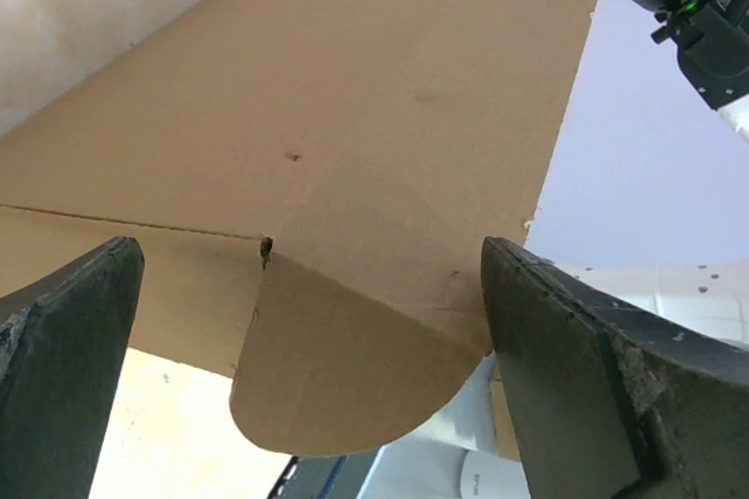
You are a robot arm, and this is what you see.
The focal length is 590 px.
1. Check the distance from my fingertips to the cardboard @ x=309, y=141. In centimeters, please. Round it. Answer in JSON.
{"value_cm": 5}
